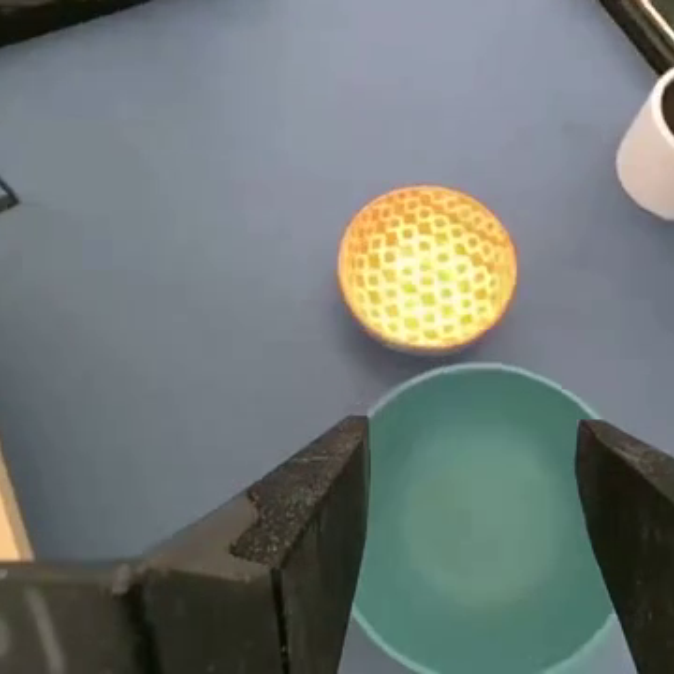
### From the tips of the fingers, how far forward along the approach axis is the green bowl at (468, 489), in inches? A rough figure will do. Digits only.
8

